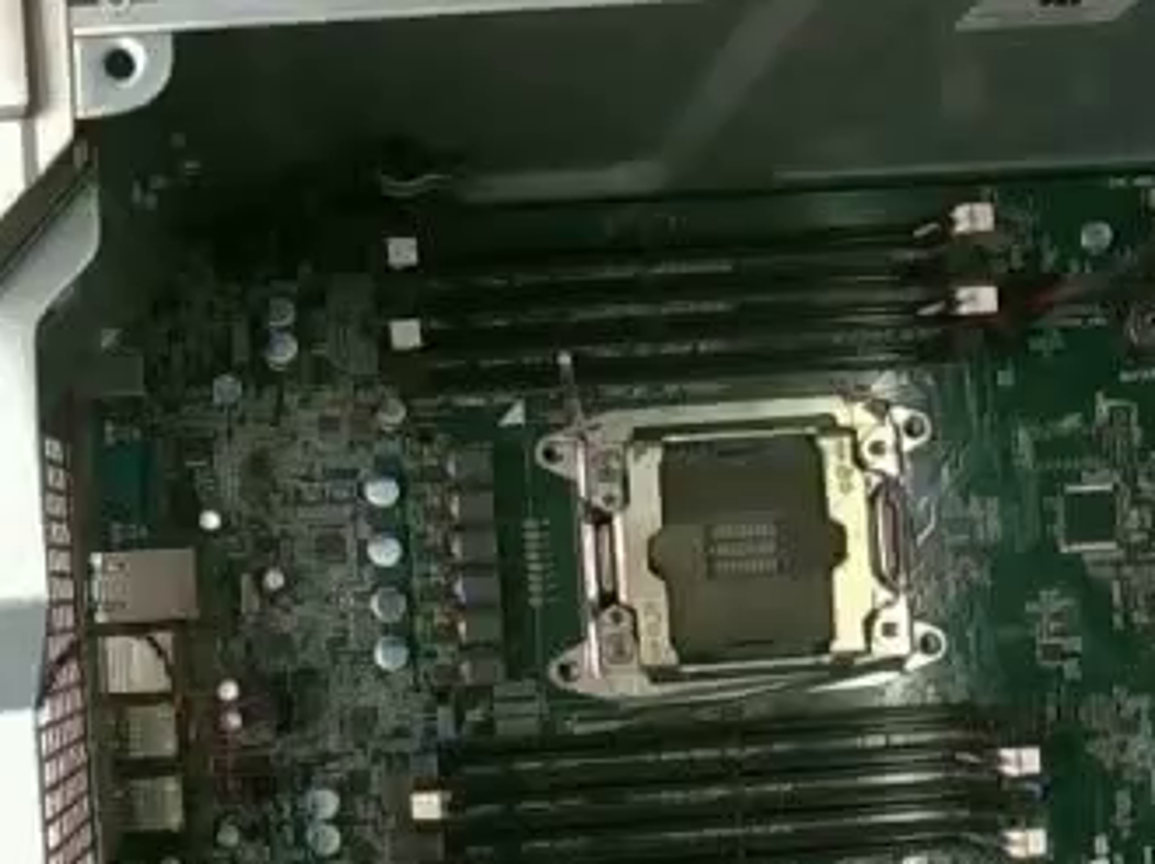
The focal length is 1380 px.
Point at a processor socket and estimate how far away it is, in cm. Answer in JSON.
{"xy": [743, 519], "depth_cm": 35.4}
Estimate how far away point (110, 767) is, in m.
0.333
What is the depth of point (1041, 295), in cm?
34.4
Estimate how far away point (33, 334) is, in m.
0.220
